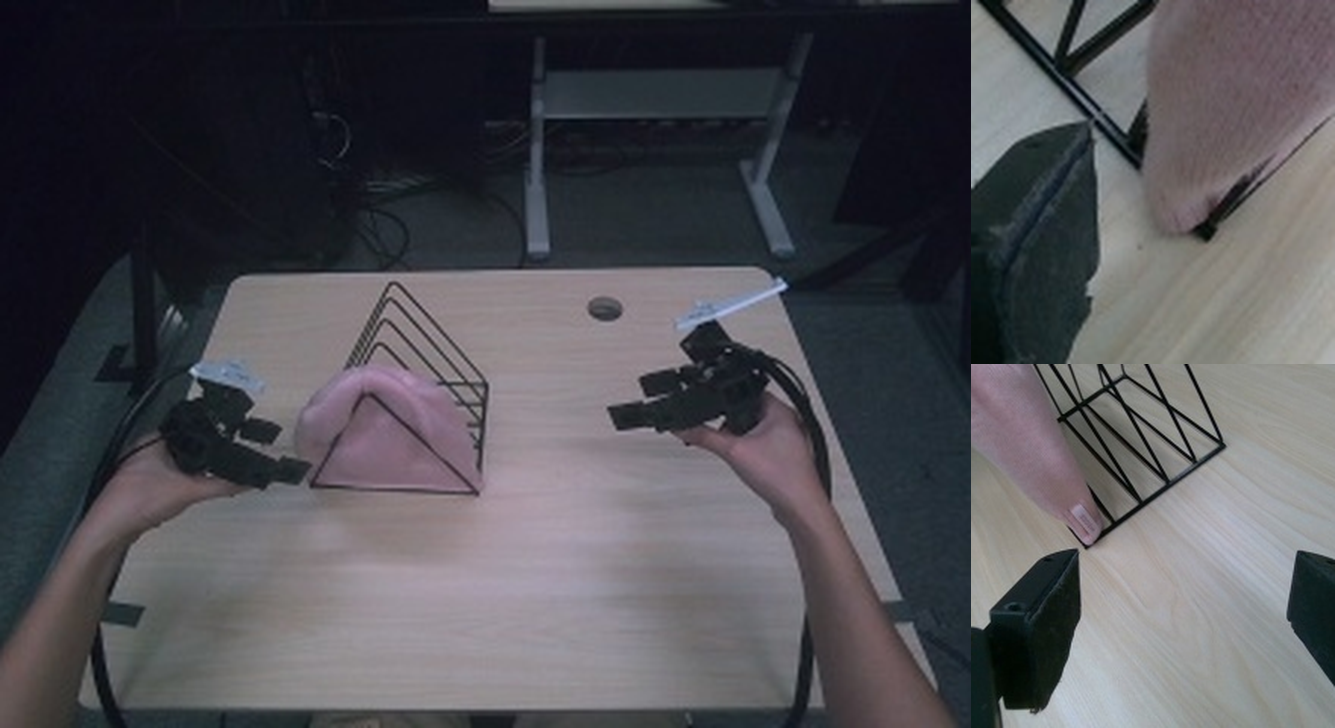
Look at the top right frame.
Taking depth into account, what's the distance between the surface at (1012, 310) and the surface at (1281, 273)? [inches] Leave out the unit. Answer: 5.0
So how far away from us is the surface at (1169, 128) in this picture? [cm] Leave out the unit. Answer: 12.6
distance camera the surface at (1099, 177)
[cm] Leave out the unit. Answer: 19.8
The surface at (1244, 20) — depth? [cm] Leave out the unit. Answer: 9.0
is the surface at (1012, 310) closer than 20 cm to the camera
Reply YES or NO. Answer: YES.
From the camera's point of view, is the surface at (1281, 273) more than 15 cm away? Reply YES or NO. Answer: YES.
